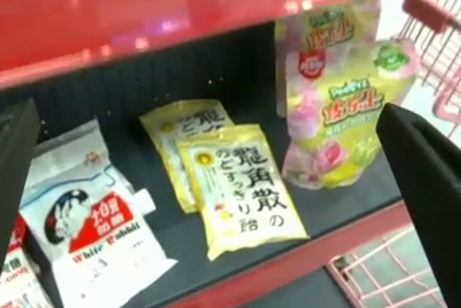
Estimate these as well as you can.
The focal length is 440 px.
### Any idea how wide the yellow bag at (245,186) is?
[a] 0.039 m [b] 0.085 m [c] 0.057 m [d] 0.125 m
d

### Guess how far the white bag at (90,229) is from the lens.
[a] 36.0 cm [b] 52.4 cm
b

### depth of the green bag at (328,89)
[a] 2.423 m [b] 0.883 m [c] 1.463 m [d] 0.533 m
d

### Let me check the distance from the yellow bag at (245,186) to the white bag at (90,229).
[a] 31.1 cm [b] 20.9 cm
b

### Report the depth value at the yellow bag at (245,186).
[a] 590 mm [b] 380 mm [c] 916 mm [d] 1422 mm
a

